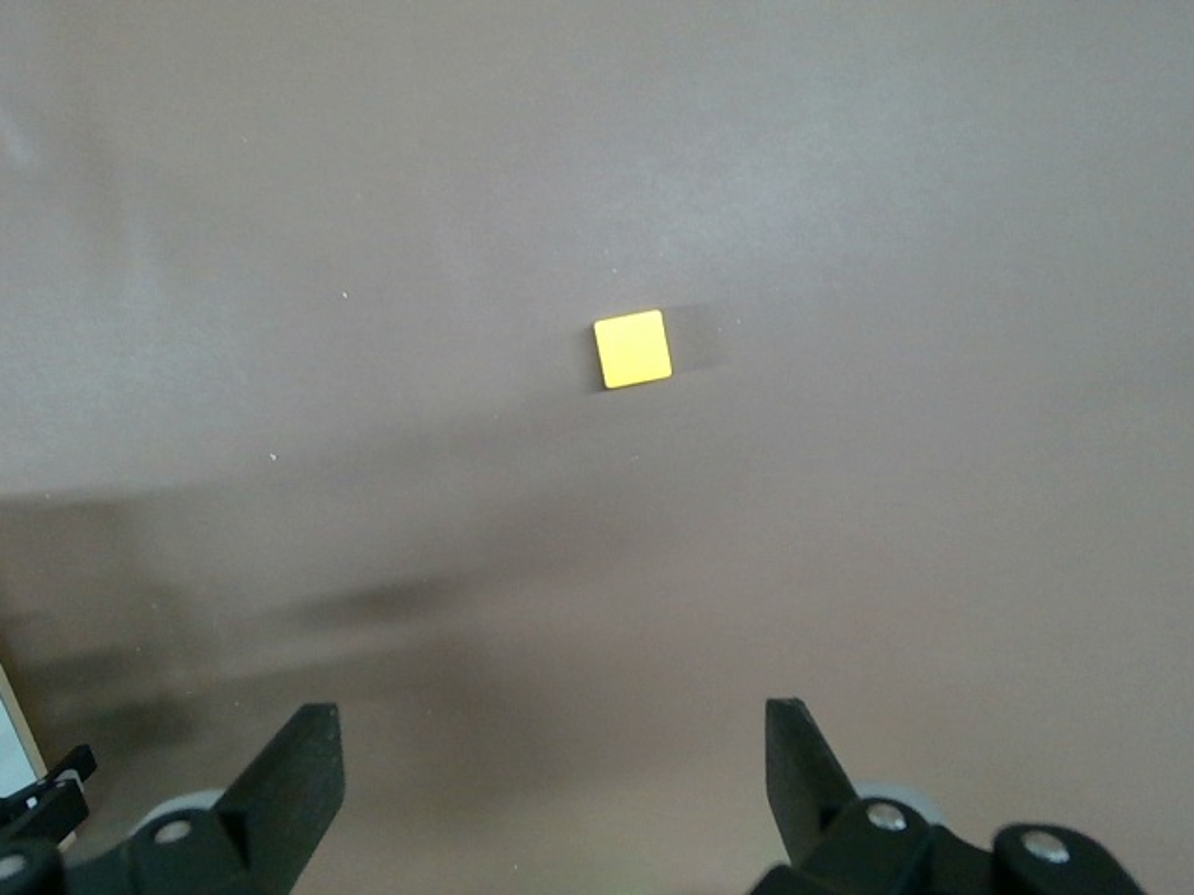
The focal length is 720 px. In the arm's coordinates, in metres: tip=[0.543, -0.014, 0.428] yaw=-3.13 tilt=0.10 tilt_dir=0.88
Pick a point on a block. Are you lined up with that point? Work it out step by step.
Block: pixel (633, 349)
Going straight down, the gripper lands at: (617, 421)
Error right in the picture ≈ 0.014 m
Error up in the picture ≈ 0.061 m
Picture right, in the arm's axes = (cos(yaw), sin(yaw)) = (cos(-3.13), sin(-3.13)) = (-1.000, -0.012)
Picture up, in the arm's axes = (-sin(yaw), cos(yaw)) = (0.012, -1.000)
Move = error right · picture right + error up · picture up = 0.014 · (-1.000, -0.012) + 0.061 · (0.012, -1.000) = (-0.013, -0.061) m
Goal = tip + move = (0.543, -0.014) + (-0.013, -0.061) = (0.530, -0.075) m
Length of the move = √((-0.013)² + (-0.061)²) = 0.062 m
Lined up (within 0.02 m)? 0.062 ≥ 0.02, so no
